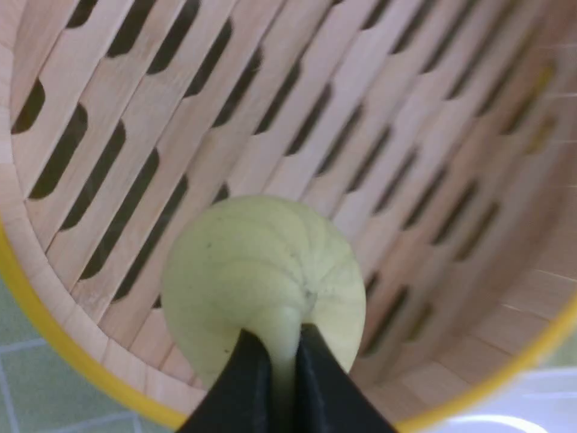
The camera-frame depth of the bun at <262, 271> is 0.126 metres.
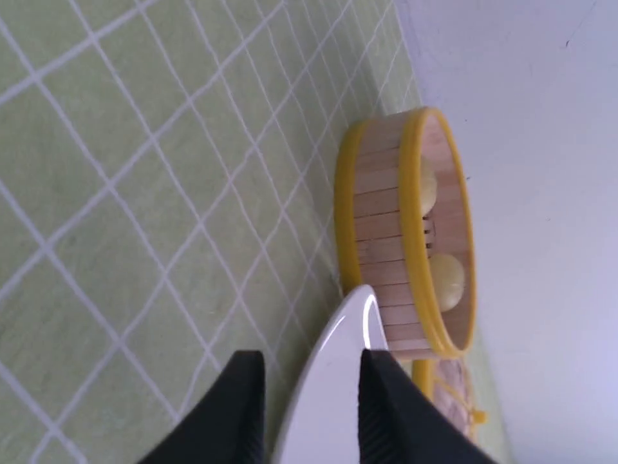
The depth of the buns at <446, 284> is 0.488 metres.
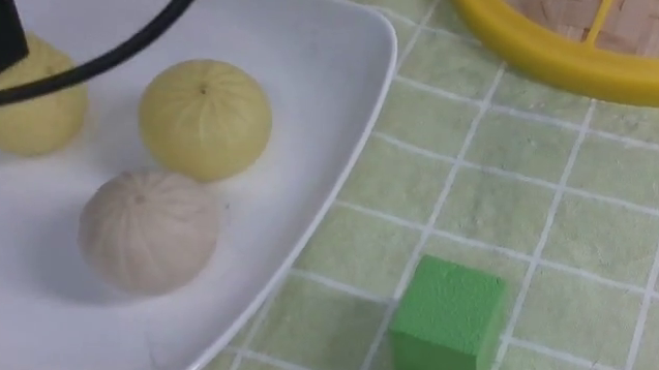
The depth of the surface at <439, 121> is 0.441 metres.
